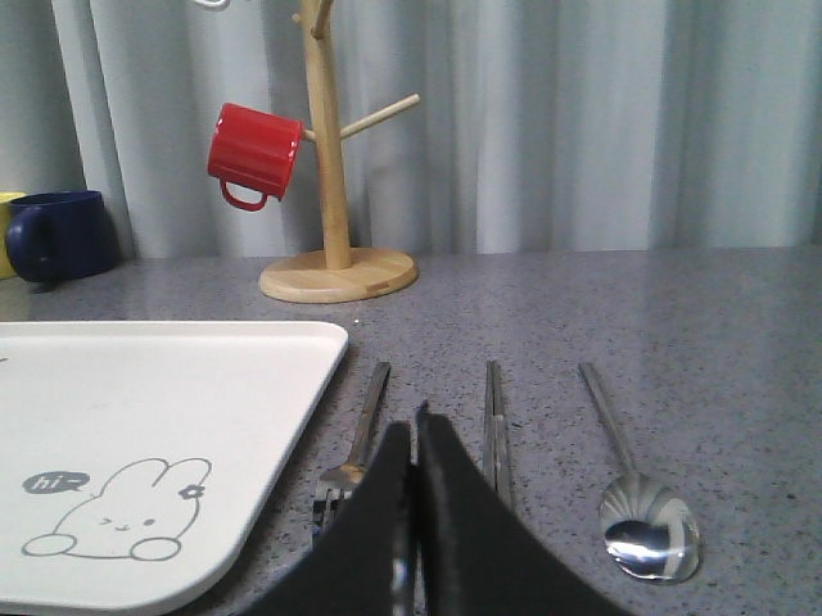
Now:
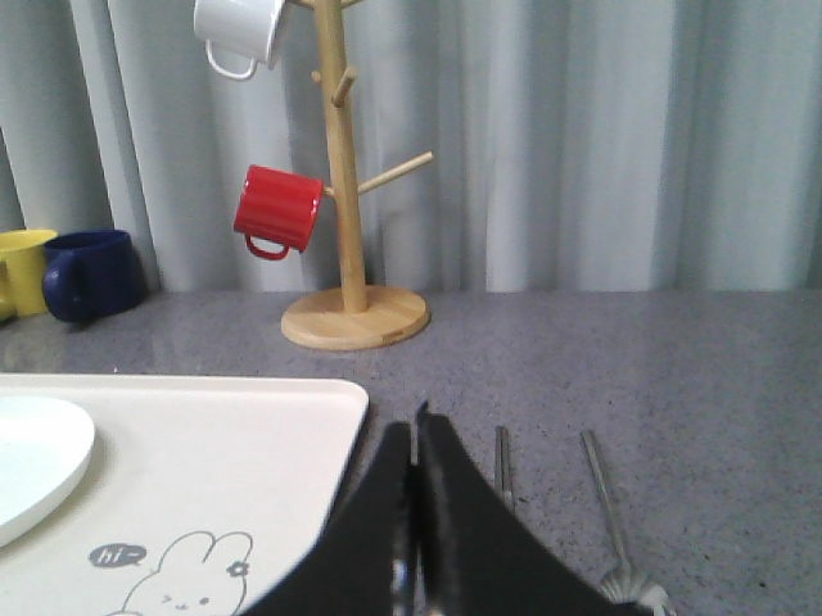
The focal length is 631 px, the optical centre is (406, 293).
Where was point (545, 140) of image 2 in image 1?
[537, 89]
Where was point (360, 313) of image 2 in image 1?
[343, 269]
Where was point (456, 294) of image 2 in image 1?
[446, 256]
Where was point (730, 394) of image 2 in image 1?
[739, 331]
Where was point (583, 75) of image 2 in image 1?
[576, 18]
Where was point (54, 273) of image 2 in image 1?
[17, 227]
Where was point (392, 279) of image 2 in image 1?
[378, 241]
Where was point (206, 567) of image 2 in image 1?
[155, 491]
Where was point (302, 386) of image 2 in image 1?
[277, 329]
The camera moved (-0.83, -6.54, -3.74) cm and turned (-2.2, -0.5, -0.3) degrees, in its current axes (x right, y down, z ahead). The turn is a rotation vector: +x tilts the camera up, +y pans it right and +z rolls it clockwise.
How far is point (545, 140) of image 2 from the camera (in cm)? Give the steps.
In image 1: (537, 89)
Lens distortion: small
Corrected for the turn = (537, 89) rotated by (2.2, 0.5, 0.3) degrees = (546, 62)
Shift in y = 62 - 140 = -78 px
Pixels from centre = 62 - 293 = -231 px
Depth = (focal length × move down - pixels from centre × move ahead) / shift = (631 × (-6.54) - (-231) × (-3.74)) / (-78) = (-4126.74 - 863.94) / (-78) = -4990.68 / (-78) = 64.0 cm
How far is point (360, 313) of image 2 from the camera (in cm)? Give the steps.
In image 1: (343, 269)
Lens distortion: small
Corrected for the turn = (343, 269) rotated by (2.2, 0.5, 0.3) degrees = (349, 244)
Shift in y = 244 - 313 = -69 px
Pixels from centre = 244 - 293 = -49 px
Depth = (focal length × move down - pixels from centre × move ahead) / shift = (631 × (-6.54) - (-49) × (-3.74)) / (-69) = (-4126.74 - 183.26) / (-69) = -4310 / (-69) = 62.5 cm
